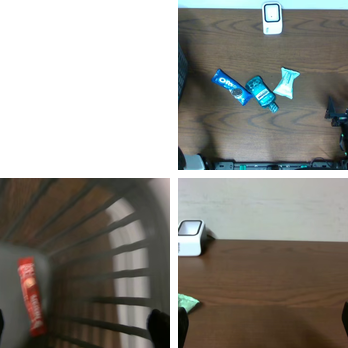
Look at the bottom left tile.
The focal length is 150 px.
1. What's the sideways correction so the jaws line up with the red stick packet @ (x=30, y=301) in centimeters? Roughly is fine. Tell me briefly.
From here, 9 centimeters left.
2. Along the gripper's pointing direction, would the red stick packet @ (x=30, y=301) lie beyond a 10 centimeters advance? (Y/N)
Y.
